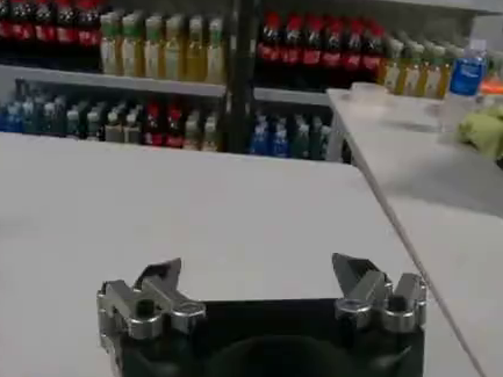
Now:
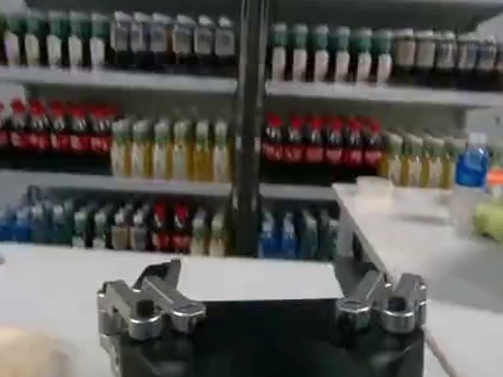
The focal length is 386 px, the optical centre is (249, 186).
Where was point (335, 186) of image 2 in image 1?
[329, 92]
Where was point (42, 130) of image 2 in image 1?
[25, 19]
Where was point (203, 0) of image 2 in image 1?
out of view
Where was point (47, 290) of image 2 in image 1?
[46, 175]
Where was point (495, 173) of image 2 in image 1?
[491, 84]
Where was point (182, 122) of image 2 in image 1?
[175, 17]
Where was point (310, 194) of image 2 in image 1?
[305, 99]
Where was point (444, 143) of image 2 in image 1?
[445, 51]
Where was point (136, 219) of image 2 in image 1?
[129, 119]
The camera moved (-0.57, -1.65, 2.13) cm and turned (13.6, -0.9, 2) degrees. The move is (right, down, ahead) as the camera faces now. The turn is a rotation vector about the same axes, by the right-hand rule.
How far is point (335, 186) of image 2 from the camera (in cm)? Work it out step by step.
Match in image 1: (329, 92)
Lens distortion: small
Without the rotation = (329, 92) rotated by (-13.6, 0.9, -2) degrees = (331, 183)
Disparity in x = 331 - 335 = -4 px, too small to triangulate
Depth ~ 115.6 cm
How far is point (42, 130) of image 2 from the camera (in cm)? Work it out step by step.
Match in image 1: (25, 19)
Lens distortion: small
Without the rotation = (25, 19) rotated by (-13.6, 0.9, -2) degrees = (44, 127)
Disparity in y = 127 - 130 = -3 px, too small to triangulate
Depth ~ 133.6 cm
